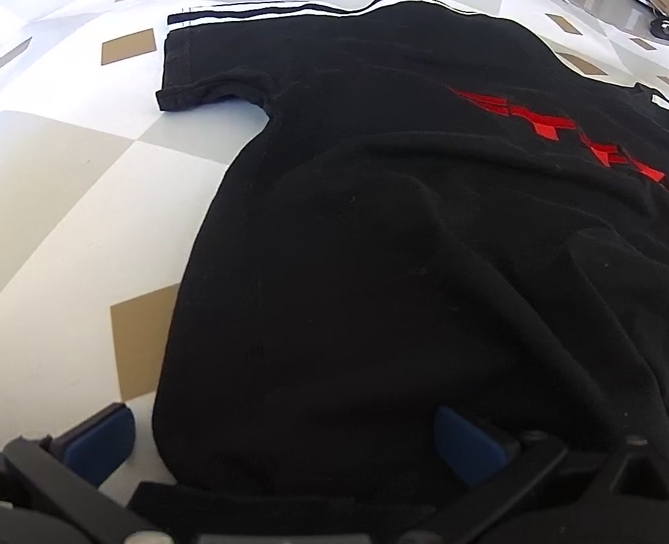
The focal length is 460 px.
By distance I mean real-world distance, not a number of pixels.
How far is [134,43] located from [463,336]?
12.36 inches

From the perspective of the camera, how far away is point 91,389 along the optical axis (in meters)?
0.15

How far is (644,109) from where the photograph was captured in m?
0.30

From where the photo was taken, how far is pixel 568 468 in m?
0.08

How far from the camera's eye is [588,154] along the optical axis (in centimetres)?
25.2

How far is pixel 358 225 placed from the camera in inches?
7.48

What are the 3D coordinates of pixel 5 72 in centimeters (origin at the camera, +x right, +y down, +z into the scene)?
(-28.9, -18.9, 30.9)

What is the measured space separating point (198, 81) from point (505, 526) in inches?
10.20

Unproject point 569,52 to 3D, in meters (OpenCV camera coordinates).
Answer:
(0.247, -0.227, 0.392)

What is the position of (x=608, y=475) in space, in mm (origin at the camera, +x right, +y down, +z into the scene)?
(54, 38, 71)

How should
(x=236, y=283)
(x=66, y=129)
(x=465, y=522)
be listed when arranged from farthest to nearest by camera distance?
(x=66, y=129), (x=236, y=283), (x=465, y=522)

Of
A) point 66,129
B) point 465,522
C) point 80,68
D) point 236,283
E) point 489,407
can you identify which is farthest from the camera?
point 80,68

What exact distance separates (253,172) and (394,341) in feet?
0.33

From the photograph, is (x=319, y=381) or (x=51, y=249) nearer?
(x=319, y=381)

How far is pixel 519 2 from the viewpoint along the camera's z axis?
0.48 meters

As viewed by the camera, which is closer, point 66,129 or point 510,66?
point 66,129

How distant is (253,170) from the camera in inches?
7.98

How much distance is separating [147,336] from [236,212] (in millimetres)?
63

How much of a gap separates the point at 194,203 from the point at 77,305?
0.07m

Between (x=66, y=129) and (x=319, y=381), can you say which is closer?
(x=319, y=381)

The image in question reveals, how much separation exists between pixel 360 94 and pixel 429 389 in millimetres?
172

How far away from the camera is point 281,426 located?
0.14 meters

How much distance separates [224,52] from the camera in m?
0.27
